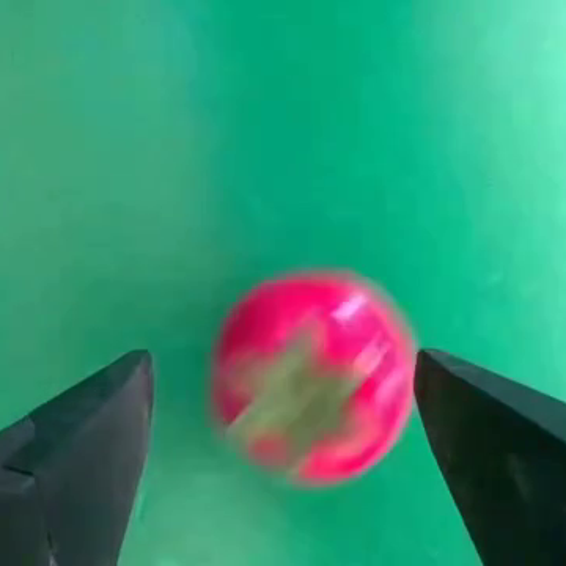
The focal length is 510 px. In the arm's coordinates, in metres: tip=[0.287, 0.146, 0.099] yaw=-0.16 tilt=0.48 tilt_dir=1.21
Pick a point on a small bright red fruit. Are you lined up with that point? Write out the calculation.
Small bright red fruit: at (313, 378)
Going straight down, the gripper lands at: (266, 358)
Gap right in the image ~ 0.014 m
Gap up in the image ~ -0.006 m
Image right, in the arm's axes = (cos(yaw), sin(yaw)) = (cos(-0.16), sin(-0.16)) = (0.987, -0.159)
Image up, in the arm's axes = (-sin(yaw), cos(yaw)) = (0.159, 0.987)
Move = gap right * image right + gap up * image up = 0.014 * (0.987, -0.159) + (-0.006) * (0.159, 0.987) = (0.013, -0.008) m
Goal = tip + move = (0.287, 0.146) + (0.013, -0.008) = (0.300, 0.138) m
Length of the move = sqrt(0.013**2 + (-0.008)**2) = 0.015 m
Lined up (within 0.02 m)? 0.015 < 0.02, so yes
